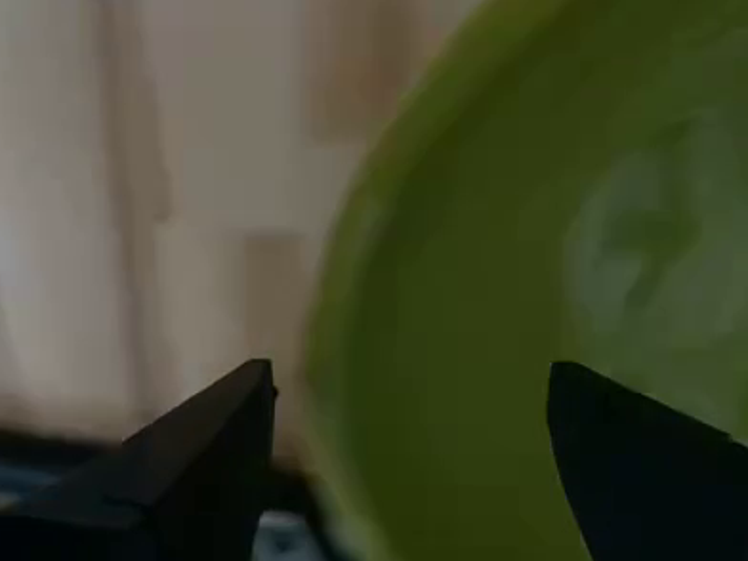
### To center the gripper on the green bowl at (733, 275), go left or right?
Right

